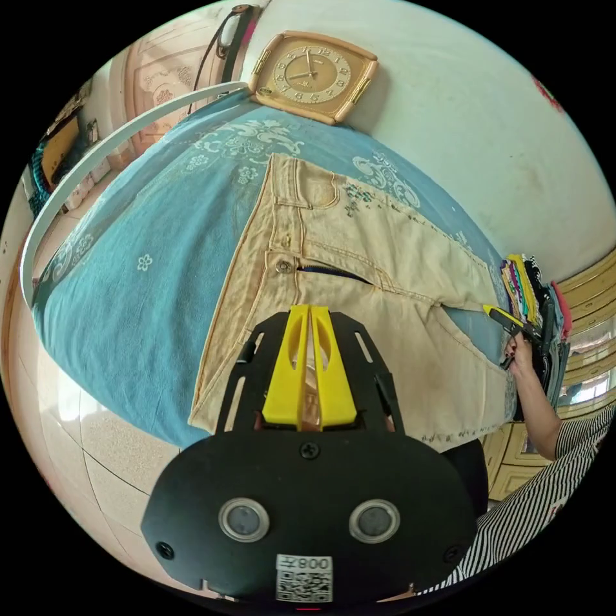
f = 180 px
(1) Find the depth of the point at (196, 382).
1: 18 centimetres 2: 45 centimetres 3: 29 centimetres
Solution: 1
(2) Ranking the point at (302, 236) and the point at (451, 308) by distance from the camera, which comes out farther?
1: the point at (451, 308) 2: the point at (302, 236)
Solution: 1
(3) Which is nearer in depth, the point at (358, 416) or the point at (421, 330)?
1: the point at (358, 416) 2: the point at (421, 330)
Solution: 1
